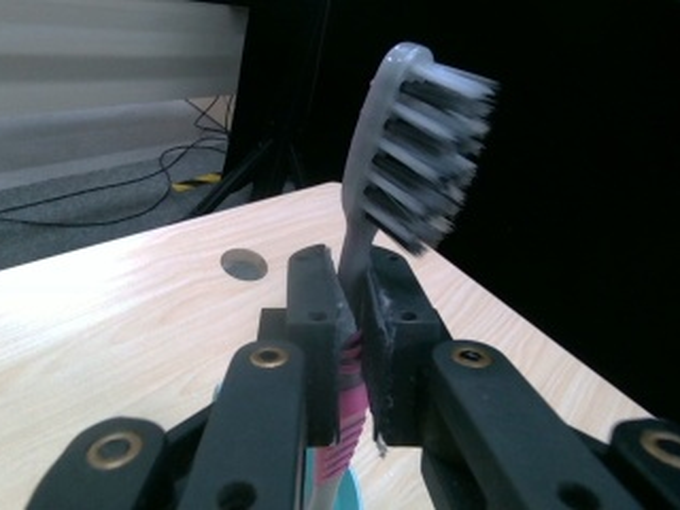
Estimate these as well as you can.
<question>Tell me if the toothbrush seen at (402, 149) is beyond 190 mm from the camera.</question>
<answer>No.</answer>
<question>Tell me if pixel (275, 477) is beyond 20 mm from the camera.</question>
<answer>Yes.</answer>
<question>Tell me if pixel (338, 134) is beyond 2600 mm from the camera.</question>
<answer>No.</answer>
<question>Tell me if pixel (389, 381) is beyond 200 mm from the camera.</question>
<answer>No.</answer>
